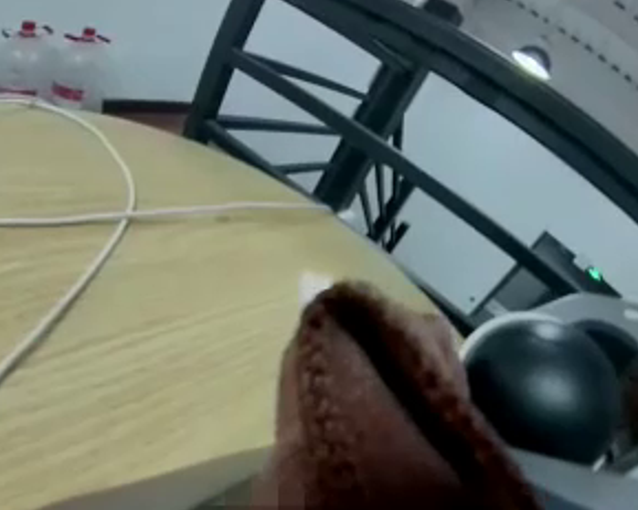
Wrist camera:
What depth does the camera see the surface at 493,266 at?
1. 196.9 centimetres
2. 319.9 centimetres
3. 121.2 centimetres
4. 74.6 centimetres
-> 2
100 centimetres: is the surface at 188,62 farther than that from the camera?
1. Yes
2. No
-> 1
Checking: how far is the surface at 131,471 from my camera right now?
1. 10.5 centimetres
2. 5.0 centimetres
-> 1
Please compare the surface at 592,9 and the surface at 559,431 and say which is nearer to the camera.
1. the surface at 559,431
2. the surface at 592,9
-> 1
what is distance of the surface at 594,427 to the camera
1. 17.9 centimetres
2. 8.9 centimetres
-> 2
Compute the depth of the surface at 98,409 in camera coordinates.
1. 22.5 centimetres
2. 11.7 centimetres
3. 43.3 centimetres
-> 2
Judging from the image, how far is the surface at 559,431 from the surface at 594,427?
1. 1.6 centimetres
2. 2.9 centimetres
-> 1
